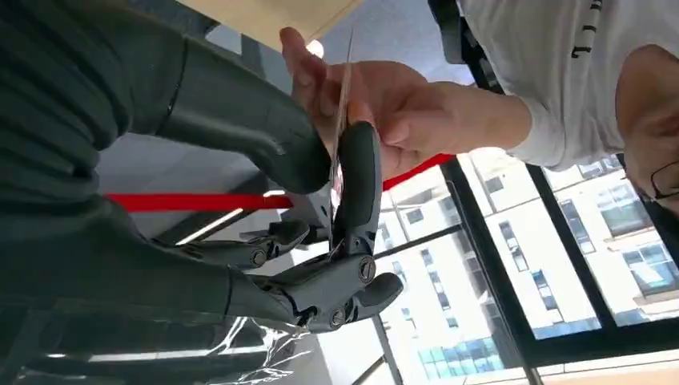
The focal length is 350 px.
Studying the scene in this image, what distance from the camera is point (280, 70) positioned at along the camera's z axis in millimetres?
1416

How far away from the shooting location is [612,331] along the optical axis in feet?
8.120

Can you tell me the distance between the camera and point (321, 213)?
1197mm

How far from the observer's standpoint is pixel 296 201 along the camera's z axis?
125.0cm

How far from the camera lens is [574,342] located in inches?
101.75

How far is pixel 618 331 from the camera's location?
8.050 feet

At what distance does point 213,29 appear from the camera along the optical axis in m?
1.413

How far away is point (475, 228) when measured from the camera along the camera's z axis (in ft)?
9.953

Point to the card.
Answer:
(343, 96)
